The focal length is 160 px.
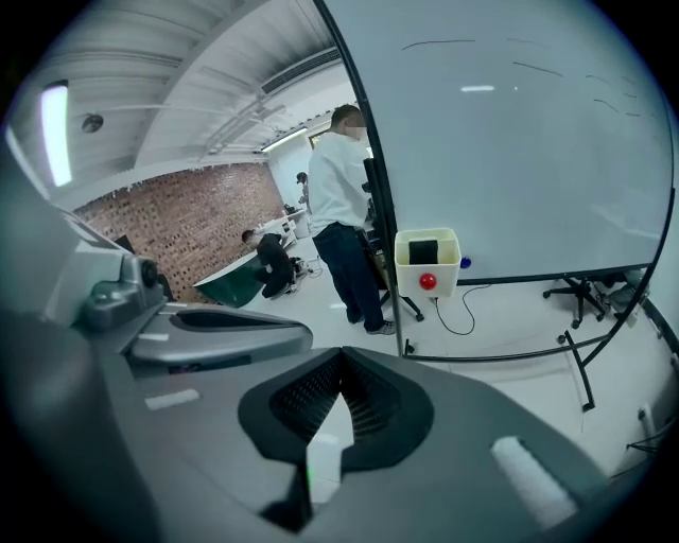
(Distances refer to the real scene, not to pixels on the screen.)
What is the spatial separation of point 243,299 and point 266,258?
3.205ft

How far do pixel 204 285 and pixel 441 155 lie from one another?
286.0 centimetres

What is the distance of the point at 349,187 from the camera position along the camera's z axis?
644 millimetres

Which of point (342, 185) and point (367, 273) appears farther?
point (367, 273)

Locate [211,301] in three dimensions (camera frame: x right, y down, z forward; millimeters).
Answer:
(-2127, 537, 2200)

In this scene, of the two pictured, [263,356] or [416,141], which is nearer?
[263,356]

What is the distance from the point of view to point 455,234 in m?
0.31

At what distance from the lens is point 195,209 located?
2375 millimetres

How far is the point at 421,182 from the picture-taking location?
0.896 ft

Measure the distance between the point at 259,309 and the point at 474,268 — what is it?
92.92 inches

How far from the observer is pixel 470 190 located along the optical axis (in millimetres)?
244

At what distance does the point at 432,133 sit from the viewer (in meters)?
0.21

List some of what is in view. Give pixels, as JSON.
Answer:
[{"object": "eraser", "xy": [423, 251]}, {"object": "box", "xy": [446, 277]}]

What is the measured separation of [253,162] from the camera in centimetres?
330.0

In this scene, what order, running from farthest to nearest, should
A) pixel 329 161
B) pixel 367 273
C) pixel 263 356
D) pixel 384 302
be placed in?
pixel 384 302 → pixel 367 273 → pixel 329 161 → pixel 263 356

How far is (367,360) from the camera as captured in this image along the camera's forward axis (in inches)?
3.17

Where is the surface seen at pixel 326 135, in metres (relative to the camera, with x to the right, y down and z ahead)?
(-0.063, -0.579, 0.572)

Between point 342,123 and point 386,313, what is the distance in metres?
1.35
